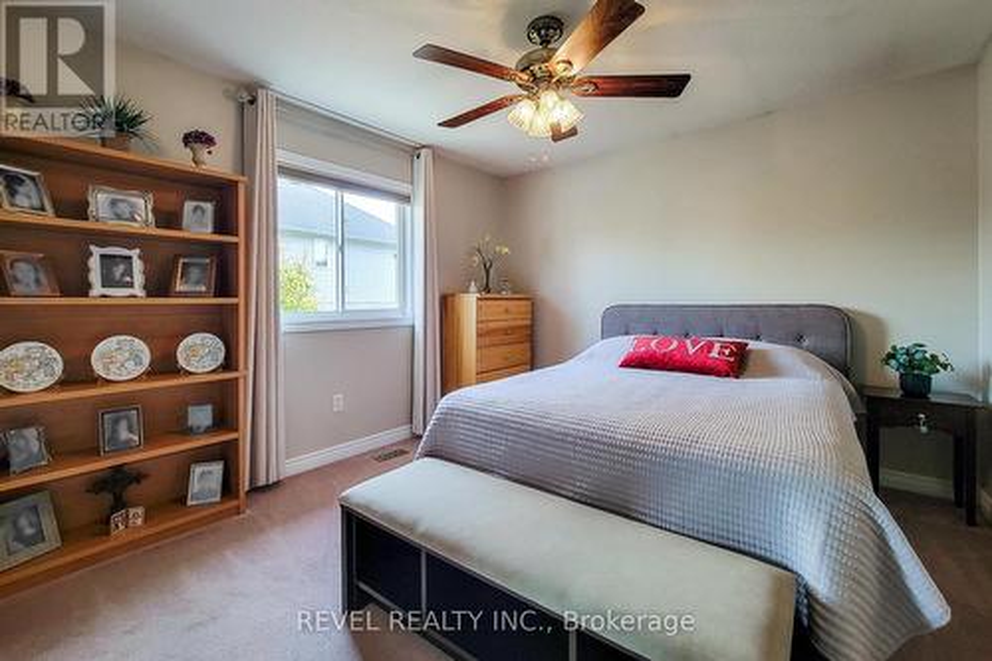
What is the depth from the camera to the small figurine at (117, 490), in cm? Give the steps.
Edges: (108, 507), (147, 475)
Physical size across the line of sight ≈ 24.1 cm
Size in pixels = √((147 - 108)² + (507 - 475)²) = 50 px
Focal length ≈ 430 px
Distance from the camera = focal length · physical size / size in pixels = 430 · 24.1 / 50 = 207.3 cm
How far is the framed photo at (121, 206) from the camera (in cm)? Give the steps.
Edges: (87, 202), (153, 209)
Physical size across the line of sight ≈ 30.1 cm
Size in pixels = √((153 - 87)² + (209 - 202)²) = 66 px
Distance from the camera = focal length · physical size / size in pixels = 430 · 30.1 / 66 = 196.1 cm
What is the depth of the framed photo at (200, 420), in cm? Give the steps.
Edges: (200, 403), (200, 433)
Physical size across the line of sight ≈ 15.8 cm
Size in pixels = 433 - 403 = 30 px
Distance from the camera = focal length · physical size / size in pixels = 430 · 15.8 / 30 = 226.5 cm
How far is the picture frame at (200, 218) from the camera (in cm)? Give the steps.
Edges: (181, 216), (215, 216)
Physical size across the line of sight ≈ 17.6 cm
Size in pixels = 215 - 181 = 34 px
Distance from the camera = focal length · physical size / size in pixels = 430 · 17.6 / 34 = 222.6 cm
